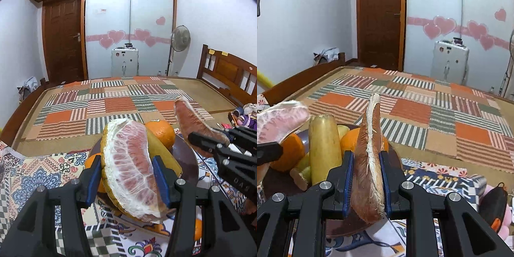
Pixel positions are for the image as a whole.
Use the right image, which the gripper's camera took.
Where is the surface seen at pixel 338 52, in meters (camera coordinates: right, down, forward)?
(-0.586, -0.973, 1.749)

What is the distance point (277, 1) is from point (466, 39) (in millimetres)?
2111

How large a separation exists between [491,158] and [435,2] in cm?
180.5

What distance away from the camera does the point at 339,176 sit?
3.43 inches

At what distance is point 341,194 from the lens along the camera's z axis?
7.4cm

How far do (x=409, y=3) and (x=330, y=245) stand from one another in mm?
2128

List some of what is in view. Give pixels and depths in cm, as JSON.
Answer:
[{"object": "yellow fruit", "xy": [325, 150], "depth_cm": 15.5}, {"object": "peeled pink pomelo segment", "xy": [370, 160], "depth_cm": 9.8}]

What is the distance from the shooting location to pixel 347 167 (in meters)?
0.096

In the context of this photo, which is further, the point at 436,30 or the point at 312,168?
the point at 436,30

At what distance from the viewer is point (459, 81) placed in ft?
4.777

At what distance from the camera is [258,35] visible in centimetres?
81.3

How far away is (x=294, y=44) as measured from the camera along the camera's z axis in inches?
50.21

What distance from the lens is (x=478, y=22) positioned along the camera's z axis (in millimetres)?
1283

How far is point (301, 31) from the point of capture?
4.225ft

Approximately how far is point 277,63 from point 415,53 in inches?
63.45

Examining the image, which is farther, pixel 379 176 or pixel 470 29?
pixel 470 29

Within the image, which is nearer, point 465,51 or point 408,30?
point 465,51

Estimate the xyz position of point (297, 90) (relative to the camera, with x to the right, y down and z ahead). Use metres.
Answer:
(-0.538, -0.234, 0.825)
